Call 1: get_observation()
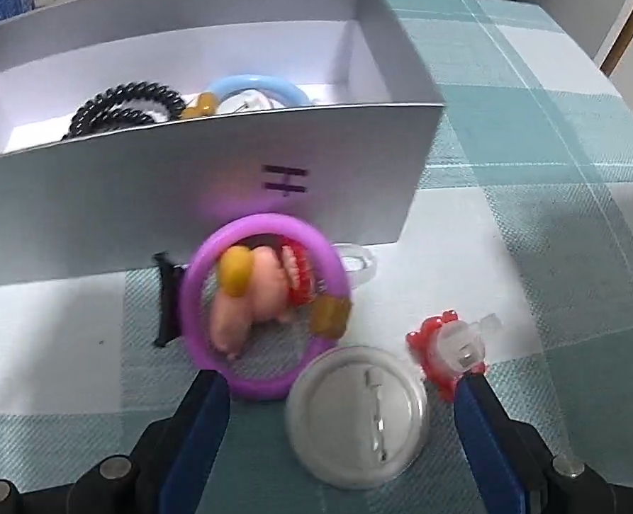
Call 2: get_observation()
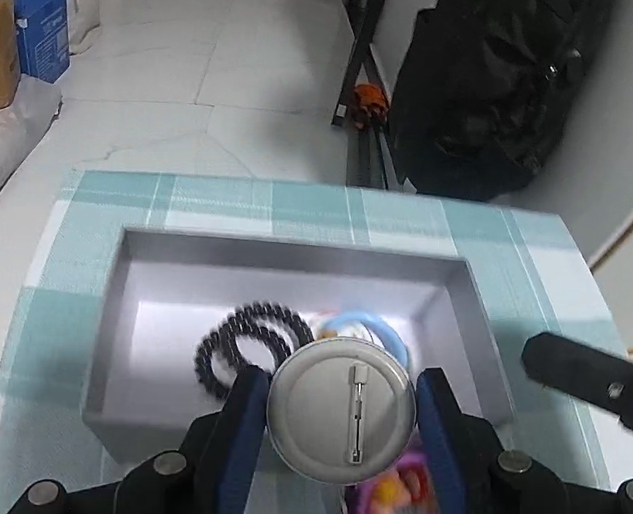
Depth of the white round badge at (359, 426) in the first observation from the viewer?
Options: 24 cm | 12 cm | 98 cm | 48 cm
12 cm
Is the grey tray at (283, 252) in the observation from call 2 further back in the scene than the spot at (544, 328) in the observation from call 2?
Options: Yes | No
No
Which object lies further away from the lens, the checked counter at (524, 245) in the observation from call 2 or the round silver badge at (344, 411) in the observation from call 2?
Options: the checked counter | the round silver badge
the checked counter
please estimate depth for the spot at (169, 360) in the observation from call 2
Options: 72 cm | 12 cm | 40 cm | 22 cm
22 cm
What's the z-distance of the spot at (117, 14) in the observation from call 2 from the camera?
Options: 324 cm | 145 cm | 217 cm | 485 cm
145 cm
